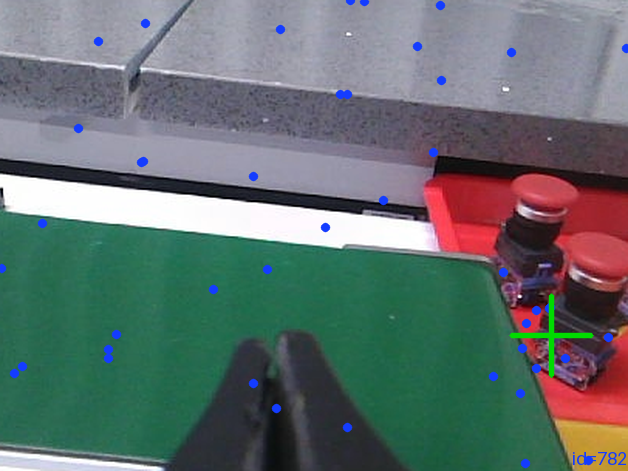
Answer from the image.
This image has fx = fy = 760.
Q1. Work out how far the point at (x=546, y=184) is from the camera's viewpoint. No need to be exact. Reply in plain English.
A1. The point at (x=546, y=184) sits about 0.45 m away.

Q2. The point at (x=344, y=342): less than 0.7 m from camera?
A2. yes

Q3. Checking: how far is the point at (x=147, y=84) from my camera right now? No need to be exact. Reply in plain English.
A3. I'd say 0.51 m.

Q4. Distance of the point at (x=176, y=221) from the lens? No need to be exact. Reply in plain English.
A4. The camera is 0.52 m from the point at (x=176, y=221).

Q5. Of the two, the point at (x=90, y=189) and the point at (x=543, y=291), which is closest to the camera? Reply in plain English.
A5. The closer one is the point at (x=543, y=291).

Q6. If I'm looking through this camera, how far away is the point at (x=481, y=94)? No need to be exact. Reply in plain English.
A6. 0.54 m from the camera.

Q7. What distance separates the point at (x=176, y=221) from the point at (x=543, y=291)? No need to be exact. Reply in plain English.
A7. Somewhere around 0.24 m.

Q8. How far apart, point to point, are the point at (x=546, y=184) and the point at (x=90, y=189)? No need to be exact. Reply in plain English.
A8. Just about 0.32 m.

